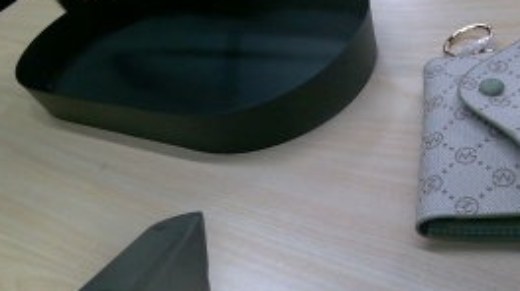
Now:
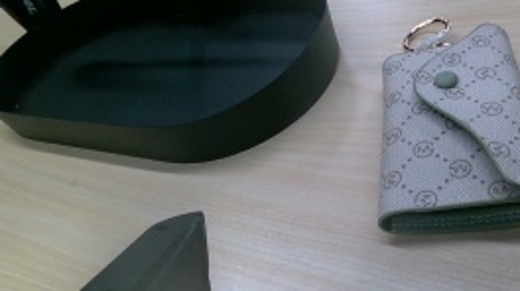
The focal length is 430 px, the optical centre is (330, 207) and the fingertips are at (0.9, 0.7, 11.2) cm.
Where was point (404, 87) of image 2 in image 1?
[447, 91]
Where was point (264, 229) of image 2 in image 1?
[296, 225]
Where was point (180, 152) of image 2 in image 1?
[212, 142]
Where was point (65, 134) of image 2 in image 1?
[99, 117]
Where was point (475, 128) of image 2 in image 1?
out of view
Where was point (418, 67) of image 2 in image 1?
[462, 73]
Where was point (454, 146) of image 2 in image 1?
[497, 154]
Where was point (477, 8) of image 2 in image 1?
out of view
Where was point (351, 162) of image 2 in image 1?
[388, 163]
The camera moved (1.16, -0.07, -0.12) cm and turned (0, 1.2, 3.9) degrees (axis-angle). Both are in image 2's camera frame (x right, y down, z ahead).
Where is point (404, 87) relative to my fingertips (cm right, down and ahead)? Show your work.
Same point in image 1: (447, 91)
Lens distortion: small
With the camera's turn undone = (447, 91) rotated by (0, -1.2, -3.9) degrees = (429, 84)
Parallax in x = 429 - 404 = 25 px
Pixels from centre = 429 - 330 = 99 px
Depth = (focal length × move right - pixels from centre × move ahead) / parallax = (430 × 1.16 - 99 × (-0.12)) / 25 = (498.8 - (-11.88)) / 25 = 510.68 / 25 = 20.4 cm
Right of the camera = (x - centre x) × depth / focal length = (404 - 330) × 20.4 / 430 = 3.5 cm
Down from the camera = (y - centre y) × depth / focal length = (87 - 207) × 20.4 / 430 = -5.7 cm
From the fingertips = (right, down, depth) - fingertips = (3.5, -5.7, 20.4) - (0.9, 0.7, 11.2) = (2.6, -6.4, 9.2) cm
Between the fingers? no
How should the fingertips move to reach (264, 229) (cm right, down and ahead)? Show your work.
Same point in image 1: (296, 225)
Lens distortion: small
With the camera's turn undone = (296, 225) rotated by (0, -1.2, -3.9) degrees = (288, 228)
Parallax in x = 288 - 264 = 24 px
Pixels from centre = 288 - 330 = -42 px
Depth = (focal length × move right - pixels from centre × move ahead) / parallax = (430 × 1.16 - (-42) × (-0.12)) / 24 = (498.8 - 5.04) / 24 = 493.76 / 24 = 20.6 cm
Right of the camera = (x - centre x) × depth / focal length = (264 - 330) × 20.6 / 430 = -3.2 cm
Down from the camera = (y - centre y) × depth / focal length = (229 - 207) × 20.6 / 430 = 1.1 cm
From the fingertips = (right, down, depth) - fingertips = (-3.2, 1.1, 20.6) - (0.9, 0.7, 11.2) = (-4.1, 0.4, 9.4) cm
Between the fingers? no
